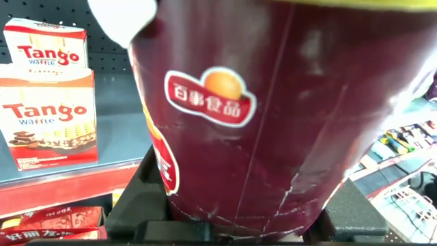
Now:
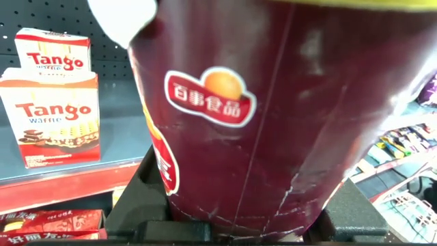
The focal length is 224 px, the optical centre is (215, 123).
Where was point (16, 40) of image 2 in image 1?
[5, 32]
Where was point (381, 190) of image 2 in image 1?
[382, 186]
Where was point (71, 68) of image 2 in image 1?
[66, 63]
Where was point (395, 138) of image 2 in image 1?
[398, 133]
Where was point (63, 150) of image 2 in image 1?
[57, 152]
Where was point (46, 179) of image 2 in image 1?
[41, 182]
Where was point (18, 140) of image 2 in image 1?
[8, 142]
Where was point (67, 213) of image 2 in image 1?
[66, 210]
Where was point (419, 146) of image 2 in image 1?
[423, 142]
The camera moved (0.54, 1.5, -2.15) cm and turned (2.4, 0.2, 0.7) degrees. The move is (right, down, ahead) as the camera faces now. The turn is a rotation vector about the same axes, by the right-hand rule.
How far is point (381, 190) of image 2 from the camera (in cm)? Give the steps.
Match in image 1: (382, 186)
Lens distortion: small
Without the rotation = (382, 186) rotated by (-2.4, -0.2, -0.7) degrees = (384, 194)
Parallax in y = 194 - 190 = 4 px, too small to triangulate
Depth ~ 134.4 cm
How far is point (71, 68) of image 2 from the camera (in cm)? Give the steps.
Match in image 1: (66, 63)
Lens distortion: small
Without the rotation = (66, 63) rotated by (-2.4, -0.2, -0.7) degrees = (66, 75)
Parallax in y = 75 - 68 = 7 px, too small to triangulate
Depth ~ 39.0 cm
